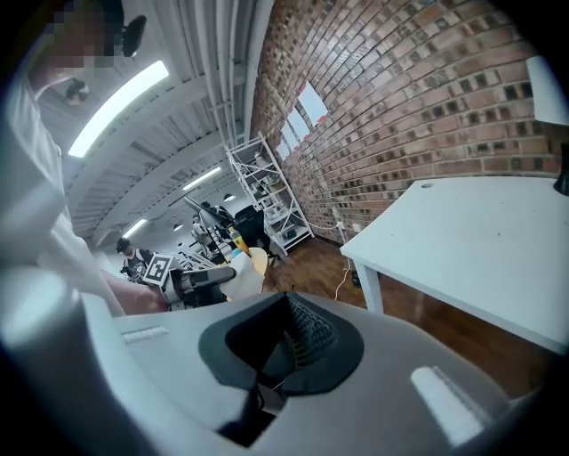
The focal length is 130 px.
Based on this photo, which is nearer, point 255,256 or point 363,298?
point 255,256

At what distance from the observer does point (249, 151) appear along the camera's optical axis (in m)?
2.069

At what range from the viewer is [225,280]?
9.49 inches

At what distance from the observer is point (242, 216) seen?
173.8cm

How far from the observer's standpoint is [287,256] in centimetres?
223.2

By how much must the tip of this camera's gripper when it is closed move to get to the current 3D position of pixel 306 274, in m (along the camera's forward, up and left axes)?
(1.465, -0.527, -0.254)

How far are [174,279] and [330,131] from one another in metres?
1.181

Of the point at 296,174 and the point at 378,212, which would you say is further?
the point at 296,174

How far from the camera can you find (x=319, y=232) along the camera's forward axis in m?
2.094

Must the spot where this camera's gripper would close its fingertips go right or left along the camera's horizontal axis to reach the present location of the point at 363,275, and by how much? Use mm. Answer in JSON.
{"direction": "right", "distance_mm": 276}

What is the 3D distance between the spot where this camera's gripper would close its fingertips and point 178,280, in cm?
22.9

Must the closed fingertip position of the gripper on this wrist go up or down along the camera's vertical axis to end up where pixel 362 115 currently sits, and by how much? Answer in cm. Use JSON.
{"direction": "up", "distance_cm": 69.7}

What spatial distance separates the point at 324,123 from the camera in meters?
0.854

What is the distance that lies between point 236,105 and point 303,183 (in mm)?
2132

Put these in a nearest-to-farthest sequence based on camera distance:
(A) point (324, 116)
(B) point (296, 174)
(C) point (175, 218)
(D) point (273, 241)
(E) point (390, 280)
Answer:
(A) point (324, 116) → (E) point (390, 280) → (B) point (296, 174) → (D) point (273, 241) → (C) point (175, 218)

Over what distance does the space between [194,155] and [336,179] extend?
3268mm

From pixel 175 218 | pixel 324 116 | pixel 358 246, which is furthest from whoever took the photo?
pixel 175 218

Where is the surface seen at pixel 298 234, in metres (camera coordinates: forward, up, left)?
(2.431, -0.137, -0.223)

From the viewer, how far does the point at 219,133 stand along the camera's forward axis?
8.627 ft

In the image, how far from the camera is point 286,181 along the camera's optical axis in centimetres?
214.1

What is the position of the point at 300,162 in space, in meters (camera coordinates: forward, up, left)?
(1.486, 0.763, -0.165)

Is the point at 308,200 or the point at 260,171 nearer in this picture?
the point at 308,200

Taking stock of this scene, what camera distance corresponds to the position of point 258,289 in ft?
0.921

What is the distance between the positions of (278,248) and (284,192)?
106.3cm

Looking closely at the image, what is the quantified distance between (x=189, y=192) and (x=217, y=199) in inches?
35.83

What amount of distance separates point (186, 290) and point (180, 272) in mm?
39

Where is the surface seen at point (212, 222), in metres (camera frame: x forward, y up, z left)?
(0.727, 0.029, 0.434)
